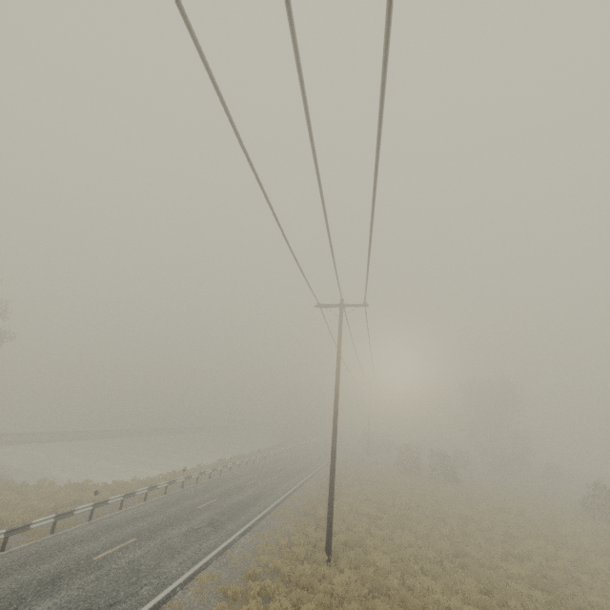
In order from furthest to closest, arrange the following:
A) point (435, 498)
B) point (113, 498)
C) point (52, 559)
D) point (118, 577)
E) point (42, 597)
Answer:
point (435, 498) > point (113, 498) > point (52, 559) > point (118, 577) > point (42, 597)

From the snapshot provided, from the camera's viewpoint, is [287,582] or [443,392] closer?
[287,582]

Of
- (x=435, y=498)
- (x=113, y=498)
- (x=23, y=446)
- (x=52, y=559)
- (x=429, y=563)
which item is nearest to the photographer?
(x=52, y=559)

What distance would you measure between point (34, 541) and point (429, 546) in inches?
696

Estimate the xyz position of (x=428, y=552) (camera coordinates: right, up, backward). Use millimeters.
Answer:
(5786, -11594, -14297)

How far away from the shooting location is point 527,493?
2969cm

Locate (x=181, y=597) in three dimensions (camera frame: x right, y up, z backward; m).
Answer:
(-4.14, -9.80, -10.23)

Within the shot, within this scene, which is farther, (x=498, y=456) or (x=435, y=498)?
(x=498, y=456)

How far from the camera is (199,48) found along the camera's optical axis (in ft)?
14.0

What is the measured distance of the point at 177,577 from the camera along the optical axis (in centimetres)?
1110

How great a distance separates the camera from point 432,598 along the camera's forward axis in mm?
10594

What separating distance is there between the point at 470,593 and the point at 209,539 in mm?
11033

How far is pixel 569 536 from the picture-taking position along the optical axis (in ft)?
61.8

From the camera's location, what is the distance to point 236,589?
10461mm

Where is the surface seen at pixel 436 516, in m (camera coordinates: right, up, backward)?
(9.09, -14.64, -21.16)

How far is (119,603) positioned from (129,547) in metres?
3.96

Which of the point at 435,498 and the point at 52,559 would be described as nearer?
the point at 52,559

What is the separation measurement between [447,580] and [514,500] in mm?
21363

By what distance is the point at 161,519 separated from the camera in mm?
16062
